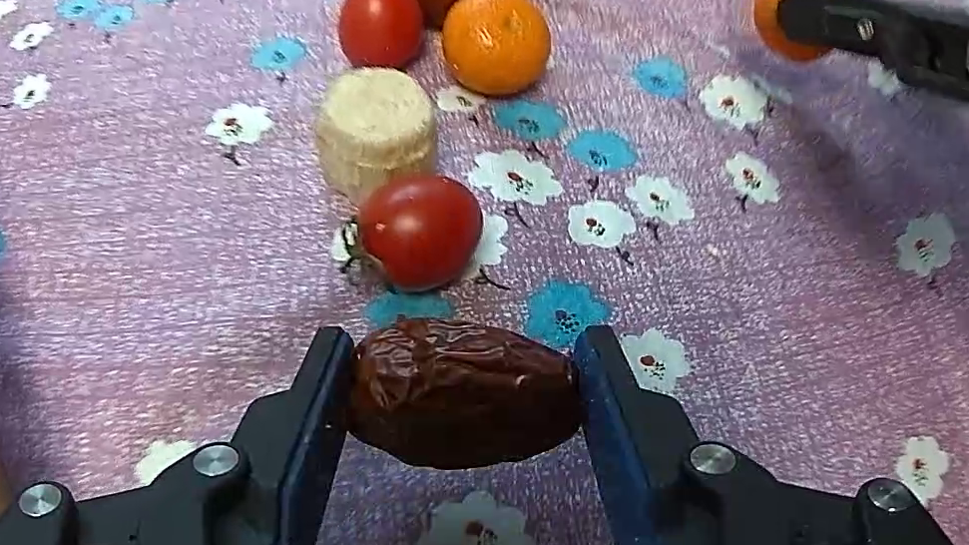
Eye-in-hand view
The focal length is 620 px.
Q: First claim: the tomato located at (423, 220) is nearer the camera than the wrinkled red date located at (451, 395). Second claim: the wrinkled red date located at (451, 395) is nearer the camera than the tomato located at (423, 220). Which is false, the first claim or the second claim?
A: The first claim.
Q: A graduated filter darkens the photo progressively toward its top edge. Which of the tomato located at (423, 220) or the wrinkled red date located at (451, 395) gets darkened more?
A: The tomato.
